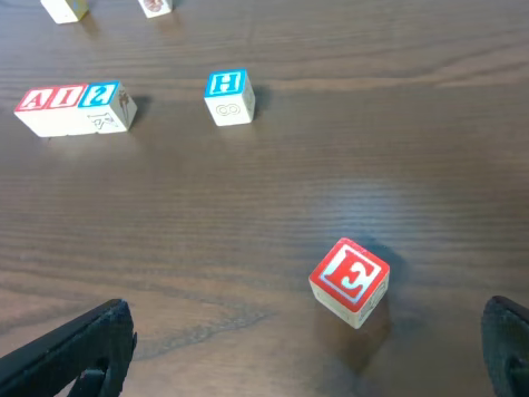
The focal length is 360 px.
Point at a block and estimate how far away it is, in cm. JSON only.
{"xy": [229, 97], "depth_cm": 27.1}
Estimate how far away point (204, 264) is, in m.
0.227
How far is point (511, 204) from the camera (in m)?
0.219
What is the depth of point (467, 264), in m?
0.202
